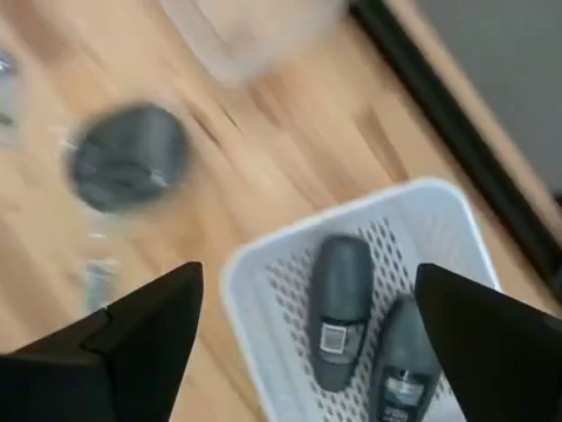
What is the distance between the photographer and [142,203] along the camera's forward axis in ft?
0.98

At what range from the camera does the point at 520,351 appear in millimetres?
67

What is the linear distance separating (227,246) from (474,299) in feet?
0.77

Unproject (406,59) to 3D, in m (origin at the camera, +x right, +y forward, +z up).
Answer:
(0.097, 0.296, 0.117)

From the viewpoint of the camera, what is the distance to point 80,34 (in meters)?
0.30

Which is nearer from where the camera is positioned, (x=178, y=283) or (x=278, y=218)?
(x=178, y=283)

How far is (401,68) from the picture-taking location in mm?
298

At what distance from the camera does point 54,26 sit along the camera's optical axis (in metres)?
0.30

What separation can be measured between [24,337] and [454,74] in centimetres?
39.2

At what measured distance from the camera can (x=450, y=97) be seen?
0.966 feet

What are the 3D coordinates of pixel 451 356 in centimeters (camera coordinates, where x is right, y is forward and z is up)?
(3.9, 8.8, -3.4)

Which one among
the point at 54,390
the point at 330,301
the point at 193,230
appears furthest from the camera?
the point at 193,230

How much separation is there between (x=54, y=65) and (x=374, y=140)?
10.26 inches

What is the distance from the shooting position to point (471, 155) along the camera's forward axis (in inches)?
11.58

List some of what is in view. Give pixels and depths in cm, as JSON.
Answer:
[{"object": "white perforated basket", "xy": [249, 276], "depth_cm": 29.8}]

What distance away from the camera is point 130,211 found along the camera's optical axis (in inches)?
11.72

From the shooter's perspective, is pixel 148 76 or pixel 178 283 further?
pixel 148 76

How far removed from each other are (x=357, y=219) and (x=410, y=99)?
10.5 centimetres
